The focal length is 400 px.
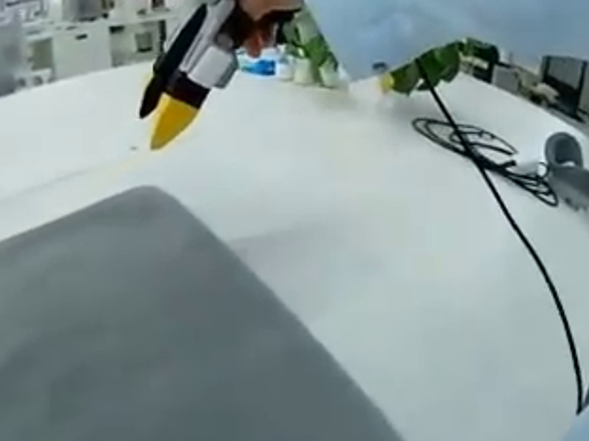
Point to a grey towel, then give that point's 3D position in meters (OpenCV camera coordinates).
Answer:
(119,377), at (-0.109, 0.099, 0.222)

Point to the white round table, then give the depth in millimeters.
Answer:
[365,189], 490 millimeters

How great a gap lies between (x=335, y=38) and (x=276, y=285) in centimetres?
19.4

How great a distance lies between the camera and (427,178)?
0.56 meters

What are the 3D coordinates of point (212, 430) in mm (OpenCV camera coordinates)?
(-44, 121, 205)

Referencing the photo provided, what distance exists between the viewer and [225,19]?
0.27m

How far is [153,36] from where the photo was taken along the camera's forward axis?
4099 mm

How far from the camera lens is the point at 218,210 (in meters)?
0.41

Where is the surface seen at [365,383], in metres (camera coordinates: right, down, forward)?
(0.052, 0.107, 0.253)

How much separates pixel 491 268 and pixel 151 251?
1.134 feet

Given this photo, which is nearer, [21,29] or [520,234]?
[520,234]

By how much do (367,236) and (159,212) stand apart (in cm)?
21.0

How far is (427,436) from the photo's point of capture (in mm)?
224

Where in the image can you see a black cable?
(508, 206)

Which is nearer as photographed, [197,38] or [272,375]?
[272,375]

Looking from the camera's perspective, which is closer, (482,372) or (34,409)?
(34,409)

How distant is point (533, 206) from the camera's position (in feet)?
1.85

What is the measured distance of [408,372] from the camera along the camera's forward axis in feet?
0.88

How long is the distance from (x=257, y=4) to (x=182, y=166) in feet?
0.87

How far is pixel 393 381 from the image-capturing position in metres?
0.26
